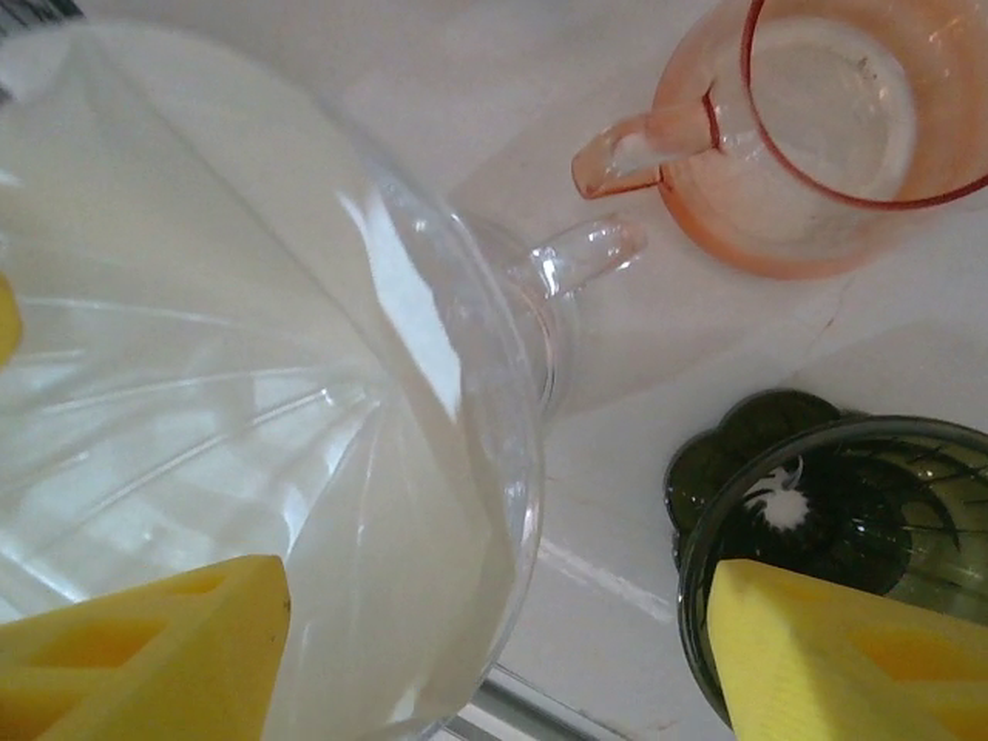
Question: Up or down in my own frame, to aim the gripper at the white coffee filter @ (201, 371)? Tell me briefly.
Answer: It's down in the gripper's frame.

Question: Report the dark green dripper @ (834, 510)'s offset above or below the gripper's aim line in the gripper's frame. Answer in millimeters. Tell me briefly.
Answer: Go 77 mm down.

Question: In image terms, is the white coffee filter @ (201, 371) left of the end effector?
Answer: yes

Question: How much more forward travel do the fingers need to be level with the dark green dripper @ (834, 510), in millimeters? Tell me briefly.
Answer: 112 mm ahead.

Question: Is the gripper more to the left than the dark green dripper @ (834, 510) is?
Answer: yes

